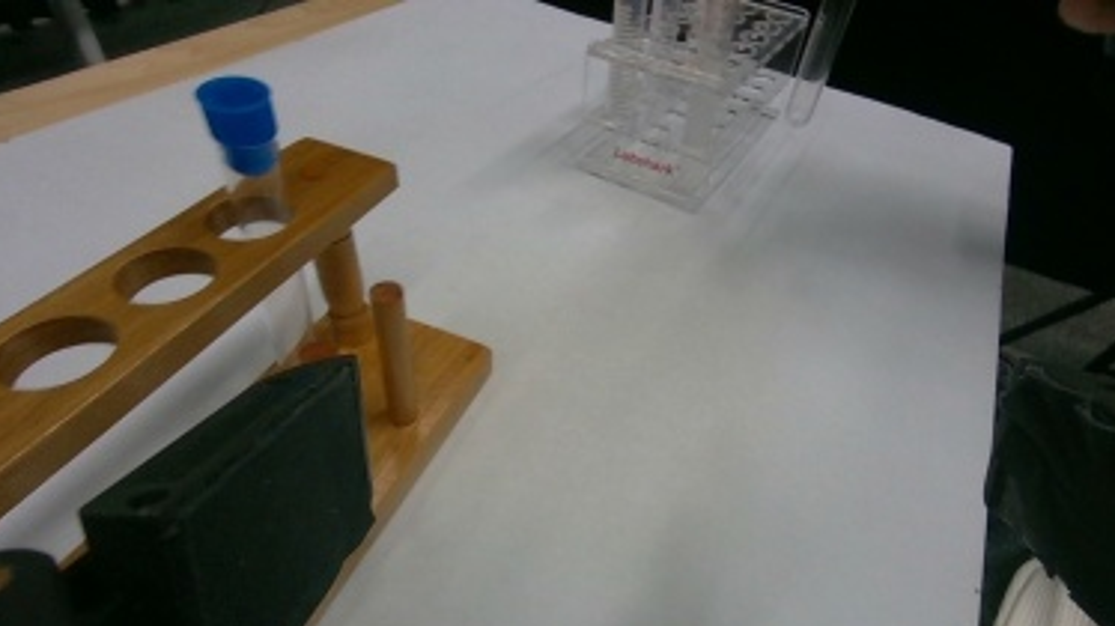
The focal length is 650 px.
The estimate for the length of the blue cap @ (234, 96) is 1 in.
